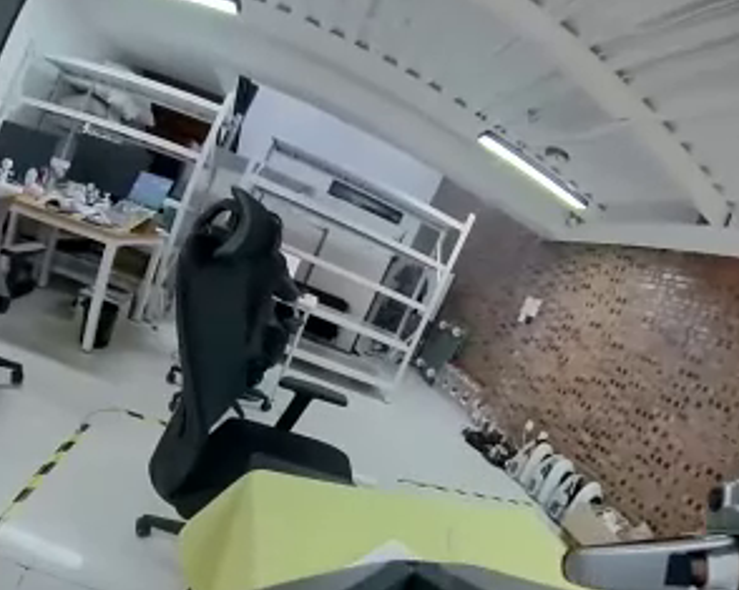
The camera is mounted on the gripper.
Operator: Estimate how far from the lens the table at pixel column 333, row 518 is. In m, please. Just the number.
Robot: 0.463
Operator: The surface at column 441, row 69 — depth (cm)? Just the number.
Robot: 307.3
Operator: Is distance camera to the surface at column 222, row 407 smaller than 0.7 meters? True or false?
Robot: False
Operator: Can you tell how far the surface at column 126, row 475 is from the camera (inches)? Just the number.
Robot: 49.1
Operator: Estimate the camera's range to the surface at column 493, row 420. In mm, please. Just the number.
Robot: 3934
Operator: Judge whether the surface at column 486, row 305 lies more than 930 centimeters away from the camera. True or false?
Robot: False
